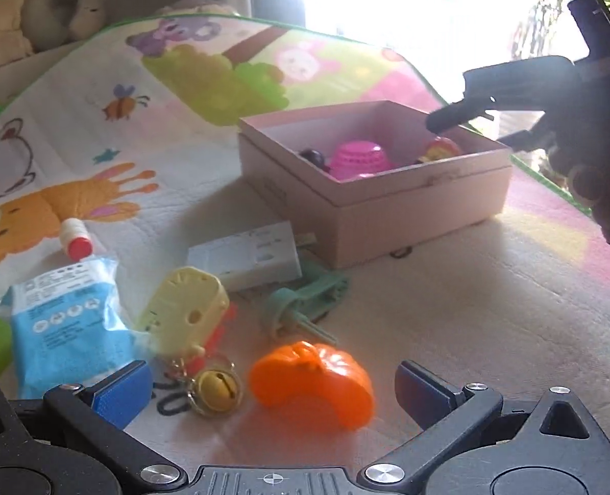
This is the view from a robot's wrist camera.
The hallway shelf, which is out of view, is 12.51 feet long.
The white plug block at <245, 255> — depth? Round it. Reply in plain English.
Answer: About 10 inches.
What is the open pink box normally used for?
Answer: It is used for storing or carrying small items.
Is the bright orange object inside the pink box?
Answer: No, it isn't
For pixel <165, 79> and the small red-capped bottle at <75, 239>, whose distance to the camera is larger? Reply in plain English.
Answer: Pixel <165, 79>, by depth.
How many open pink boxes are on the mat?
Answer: Just one
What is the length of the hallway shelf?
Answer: 12.51 feet
